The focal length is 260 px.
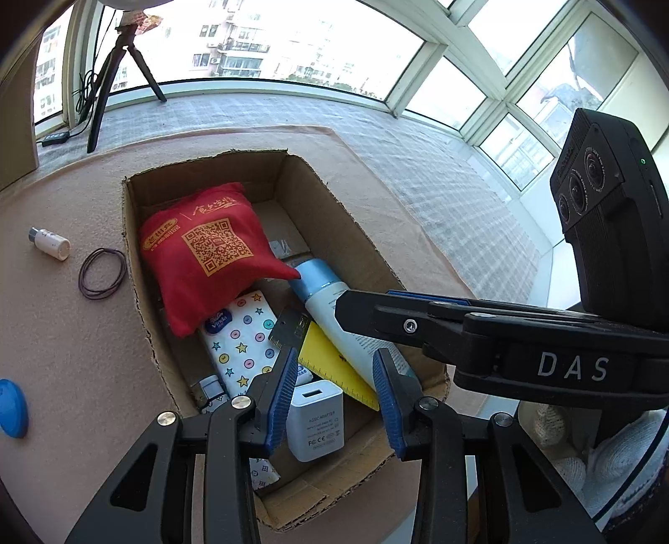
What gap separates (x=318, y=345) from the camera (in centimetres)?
18.3

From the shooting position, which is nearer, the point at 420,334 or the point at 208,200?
the point at 420,334

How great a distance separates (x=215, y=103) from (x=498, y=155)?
1.431 metres

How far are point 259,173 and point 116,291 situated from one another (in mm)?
175

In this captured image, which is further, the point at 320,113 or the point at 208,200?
the point at 320,113

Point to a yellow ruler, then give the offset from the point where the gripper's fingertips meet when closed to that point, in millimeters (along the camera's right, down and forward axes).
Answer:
[335, 360], offset (0, 20, 53)

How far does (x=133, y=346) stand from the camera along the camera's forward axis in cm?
14.5

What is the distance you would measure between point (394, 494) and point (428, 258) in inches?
11.60

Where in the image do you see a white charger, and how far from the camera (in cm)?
(316, 423), 13.7 cm

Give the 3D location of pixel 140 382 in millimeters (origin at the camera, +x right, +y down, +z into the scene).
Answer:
(-141, 70, 136)

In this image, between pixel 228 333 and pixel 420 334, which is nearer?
pixel 420 334

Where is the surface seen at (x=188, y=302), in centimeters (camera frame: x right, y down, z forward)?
(-8.5, 1.0, 13.2)

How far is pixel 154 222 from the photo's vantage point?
0.515ft

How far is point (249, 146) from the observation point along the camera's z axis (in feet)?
1.033

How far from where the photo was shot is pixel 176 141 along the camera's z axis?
0.868 ft

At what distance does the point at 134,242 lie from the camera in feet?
0.453

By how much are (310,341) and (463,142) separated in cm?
140.8

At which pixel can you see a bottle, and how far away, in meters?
[323, 304], 0.195 meters

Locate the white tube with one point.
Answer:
[48, 244]

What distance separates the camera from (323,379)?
16.5 cm

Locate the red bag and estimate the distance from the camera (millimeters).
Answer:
(201,251), 140 millimeters

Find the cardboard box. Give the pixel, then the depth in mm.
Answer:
(335, 201), 217 mm

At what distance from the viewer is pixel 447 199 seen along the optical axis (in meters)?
0.503
